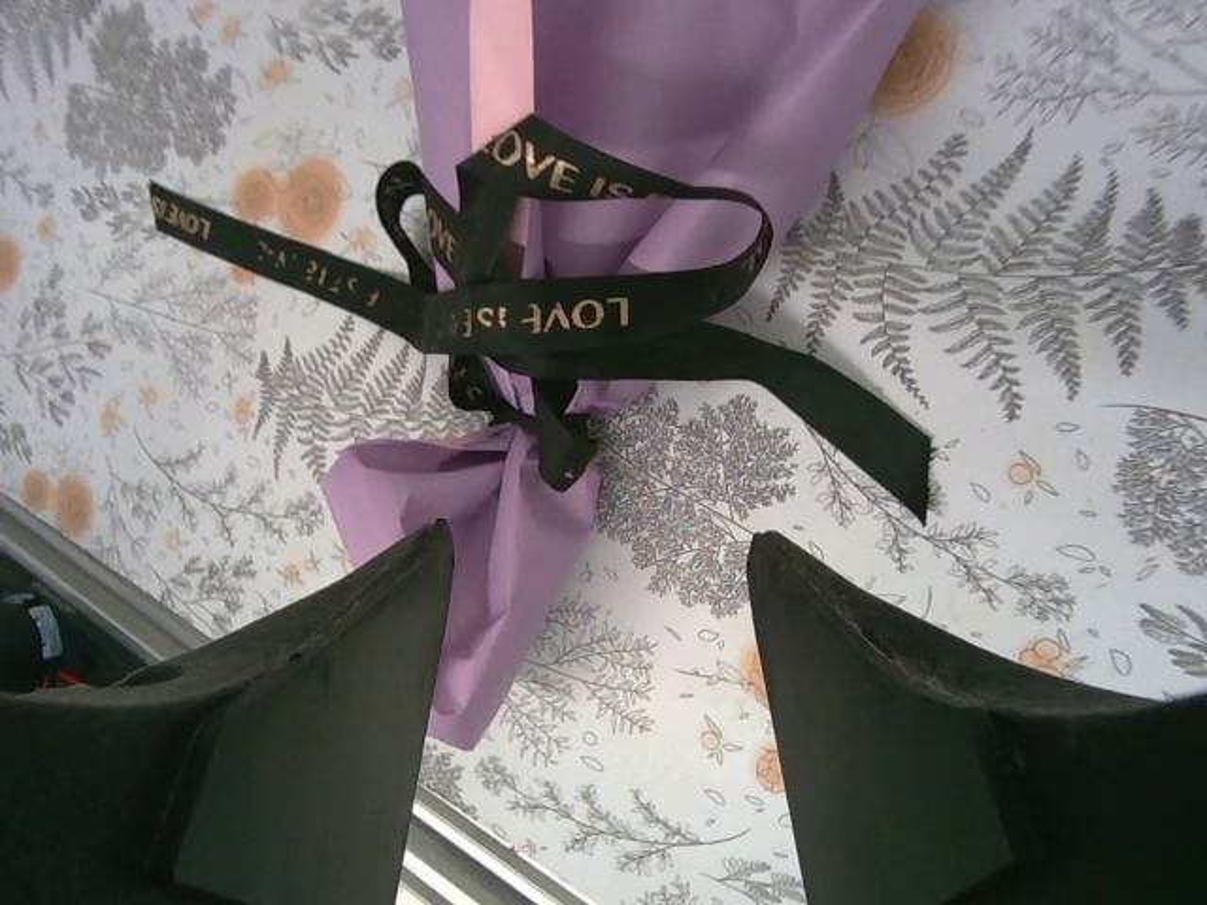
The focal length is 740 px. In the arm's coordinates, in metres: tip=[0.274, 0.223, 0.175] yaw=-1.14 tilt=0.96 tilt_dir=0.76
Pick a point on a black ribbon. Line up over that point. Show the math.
Black ribbon: at (585, 312)
Where the gripper would land: (773, 507)
Offset right in the picture ~ -0.049 m
Offset up in the picture ~ 0.069 m
Picture right, in the arm's axes = (cos(yaw), sin(yaw)) = (cos(-1.14), sin(-1.14)) = (0.418, -0.909)
Picture up, in the arm's axes = (-sin(yaw), cos(yaw)) = (0.909, 0.418)
Move = offset right * picture right + offset up * picture up = -0.049 * (0.418, -0.909) + 0.069 * (0.909, 0.418) = (0.042, 0.073) m
Goal = tip + move = (0.274, 0.223) + (0.042, 0.073) = (0.316, 0.296) m
Length of the move = sqrt(0.042**2 + 0.073**2) = 0.084 m
Lined up before moving (within 0.02 m)? 0.084 >= 0.02, so no
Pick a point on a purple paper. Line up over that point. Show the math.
Purple paper: at (642, 85)
Where the gripper would land: (773, 507)
Offset right in the picture ~ -0.038 m
Offset up in the picture ~ 0.157 m
Picture right, in the arm's axes = (cos(yaw), sin(yaw)) = (cos(-1.14), sin(-1.14)) = (0.418, -0.909)
Picture up, in the arm's axes = (-sin(yaw), cos(yaw)) = (0.909, 0.418)
Move = offset right * picture right + offset up * picture up = -0.038 * (0.418, -0.909) + 0.157 * (0.909, 0.418) = (0.127, 0.100) m
Goal = tip + move = (0.274, 0.223) + (0.127, 0.100) = (0.401, 0.323) m
Length of the move = sqrt(0.127**2 + 0.100**2) = 0.162 m
Lined up before moving (within 0.02 m)? 0.162 >= 0.02, so no
